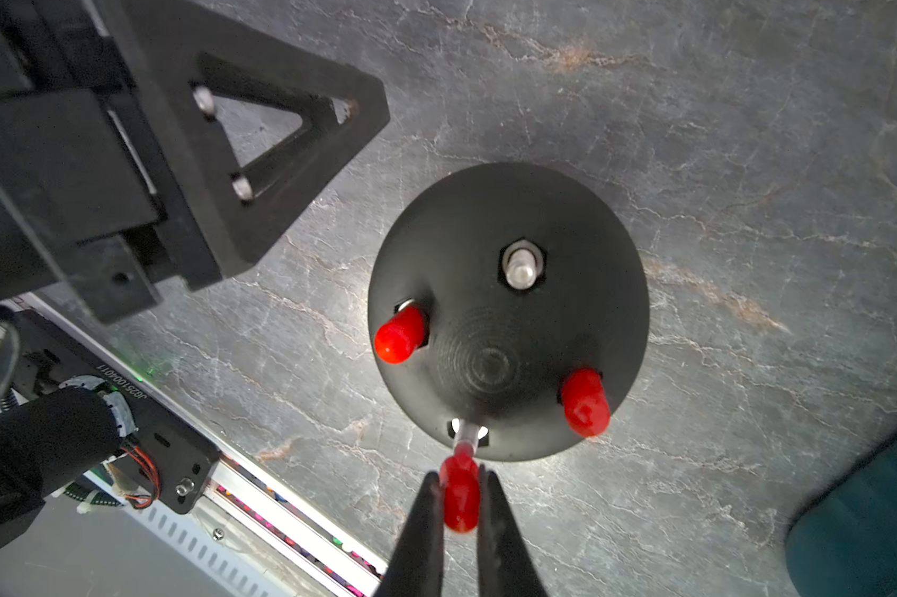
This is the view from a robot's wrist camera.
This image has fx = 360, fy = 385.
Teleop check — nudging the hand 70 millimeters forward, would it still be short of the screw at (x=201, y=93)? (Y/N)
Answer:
N
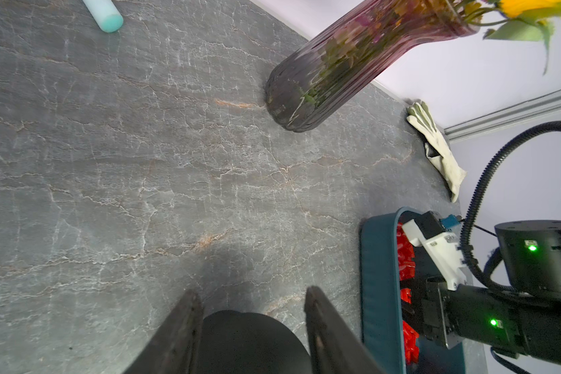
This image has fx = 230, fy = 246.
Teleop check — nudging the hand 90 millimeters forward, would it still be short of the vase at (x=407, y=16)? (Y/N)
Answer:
Y
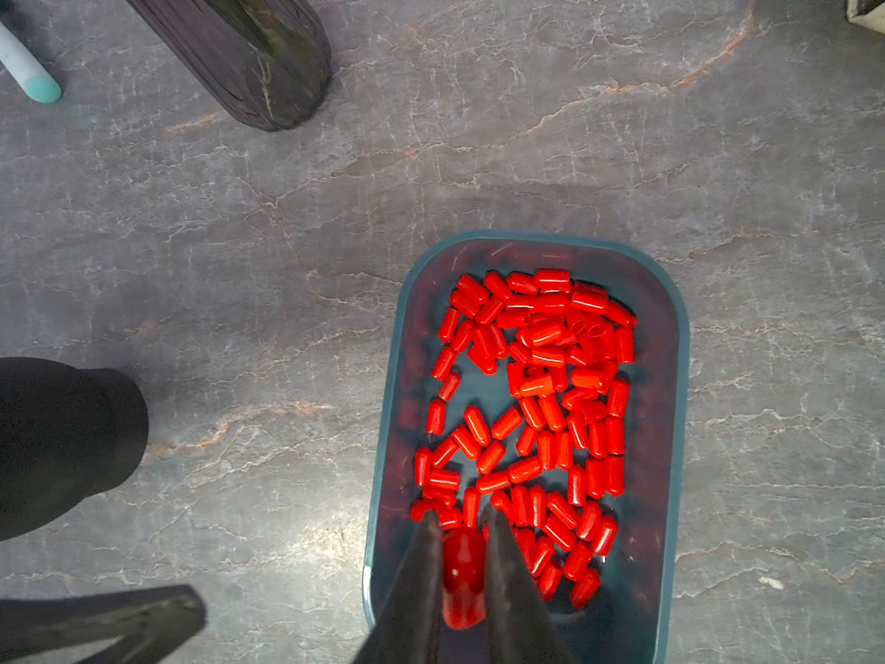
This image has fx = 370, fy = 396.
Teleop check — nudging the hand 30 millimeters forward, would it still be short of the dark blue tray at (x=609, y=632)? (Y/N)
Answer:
Y
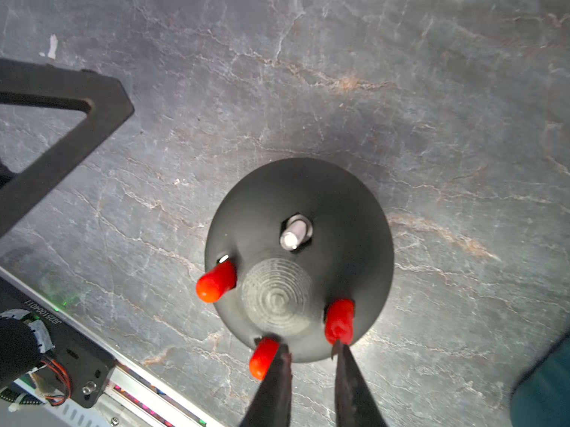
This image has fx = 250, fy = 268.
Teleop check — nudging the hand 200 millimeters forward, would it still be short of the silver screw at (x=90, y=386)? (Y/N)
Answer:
N
